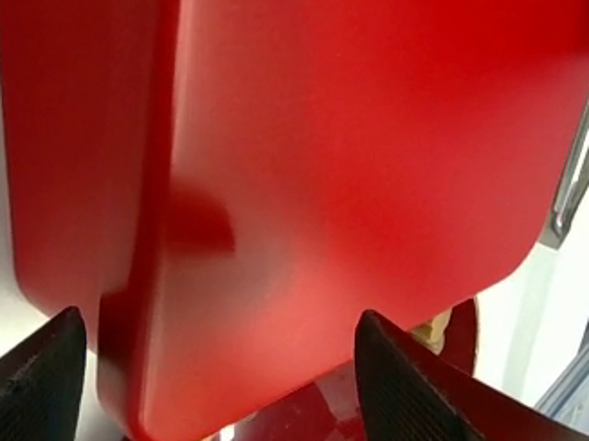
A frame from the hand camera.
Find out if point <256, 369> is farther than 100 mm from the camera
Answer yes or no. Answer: Yes
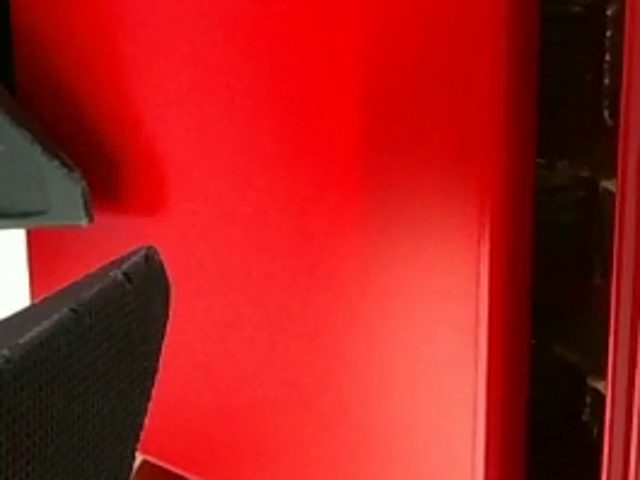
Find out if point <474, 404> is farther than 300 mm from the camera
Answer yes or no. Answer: No
